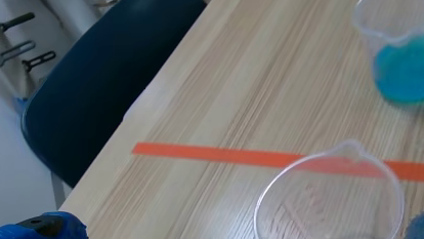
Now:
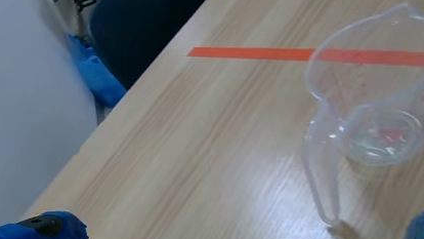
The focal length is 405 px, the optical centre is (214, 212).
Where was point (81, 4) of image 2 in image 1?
[29, 64]
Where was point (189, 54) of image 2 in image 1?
[133, 151]
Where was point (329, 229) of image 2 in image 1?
out of view
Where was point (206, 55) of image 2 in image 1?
[151, 153]
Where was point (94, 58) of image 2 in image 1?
hidden
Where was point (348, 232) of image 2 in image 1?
out of view
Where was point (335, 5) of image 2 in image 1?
[280, 99]
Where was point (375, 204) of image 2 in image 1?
out of view
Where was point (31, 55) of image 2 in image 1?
out of view
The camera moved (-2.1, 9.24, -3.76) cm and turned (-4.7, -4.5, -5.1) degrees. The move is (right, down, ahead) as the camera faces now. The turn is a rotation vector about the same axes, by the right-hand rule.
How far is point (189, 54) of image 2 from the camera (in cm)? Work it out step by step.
Match in image 1: (133, 151)
Lens distortion: small
With the camera's turn undone = (133, 151) rotated by (4.7, 4.5, 5.1) degrees = (172, 112)
Shift in y = 112 − 54 = 58 px
Pixels from centre = 112 − 212 = -100 px
Depth = (focal length × move down − pixels from centre × move ahead) / shift = (405 × 9.24 − (-100) × (-3.76)) / 58 = (3742.2 − 376) / 58 = 3366.2 / 58 = 58.0 cm
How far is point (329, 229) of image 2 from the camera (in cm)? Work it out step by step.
Match in image 1: out of view, so can't triangulate
Depth by eye ≈ 32.4 cm
